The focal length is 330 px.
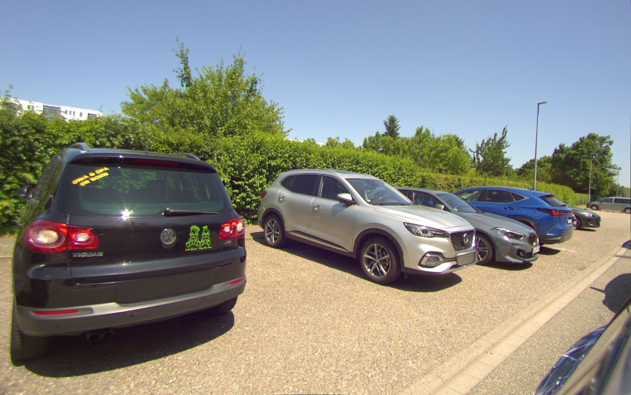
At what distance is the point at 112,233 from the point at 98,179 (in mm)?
475

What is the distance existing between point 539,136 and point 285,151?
24.8 m

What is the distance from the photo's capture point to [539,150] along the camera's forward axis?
25.8m

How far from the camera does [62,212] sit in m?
2.26

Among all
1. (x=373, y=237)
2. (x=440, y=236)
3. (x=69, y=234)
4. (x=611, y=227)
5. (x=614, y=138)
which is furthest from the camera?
(x=614, y=138)

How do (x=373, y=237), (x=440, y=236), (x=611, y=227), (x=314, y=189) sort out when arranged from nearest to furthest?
1. (x=440, y=236)
2. (x=373, y=237)
3. (x=314, y=189)
4. (x=611, y=227)

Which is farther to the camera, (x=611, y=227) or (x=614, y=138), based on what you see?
(x=614, y=138)

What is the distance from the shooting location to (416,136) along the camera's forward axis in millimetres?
18204

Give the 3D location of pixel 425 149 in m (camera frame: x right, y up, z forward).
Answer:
(6.07, 2.26, 17.36)

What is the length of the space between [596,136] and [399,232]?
291ft

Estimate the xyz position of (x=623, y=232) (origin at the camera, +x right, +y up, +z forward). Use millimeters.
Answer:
(13737, -1652, 14346)

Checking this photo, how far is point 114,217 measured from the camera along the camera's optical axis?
2.38 metres

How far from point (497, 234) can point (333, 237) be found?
11.1ft

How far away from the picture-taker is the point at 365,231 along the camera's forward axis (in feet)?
16.8

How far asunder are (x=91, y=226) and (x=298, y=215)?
4.29 metres

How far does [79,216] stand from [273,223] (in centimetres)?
488

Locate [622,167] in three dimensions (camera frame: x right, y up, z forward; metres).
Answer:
(63.38, 5.16, 66.35)

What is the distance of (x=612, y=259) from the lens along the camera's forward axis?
8234mm

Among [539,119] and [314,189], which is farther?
[539,119]

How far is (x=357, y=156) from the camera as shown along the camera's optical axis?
11493 mm

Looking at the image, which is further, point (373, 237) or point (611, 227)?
point (611, 227)

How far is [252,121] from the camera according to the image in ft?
39.7

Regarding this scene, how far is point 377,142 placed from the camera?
20.6 metres
